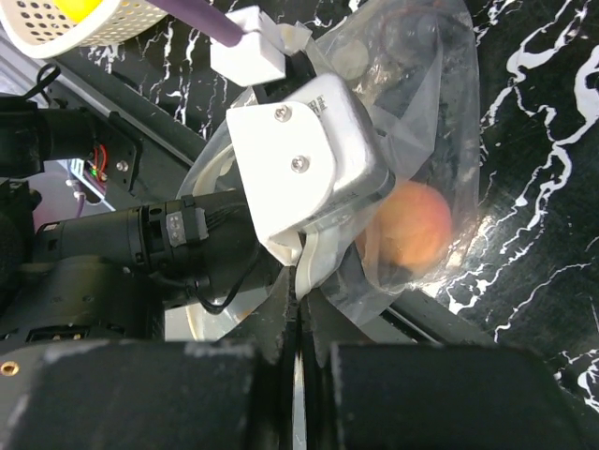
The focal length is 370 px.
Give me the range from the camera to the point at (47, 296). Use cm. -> 13.8 cm.
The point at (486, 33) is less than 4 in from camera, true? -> No.
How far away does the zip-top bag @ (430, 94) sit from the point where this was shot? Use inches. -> 10.4 in.
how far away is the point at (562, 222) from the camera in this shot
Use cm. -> 24.6 cm.
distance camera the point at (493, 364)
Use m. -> 0.033 m.
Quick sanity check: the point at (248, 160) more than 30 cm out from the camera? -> No.
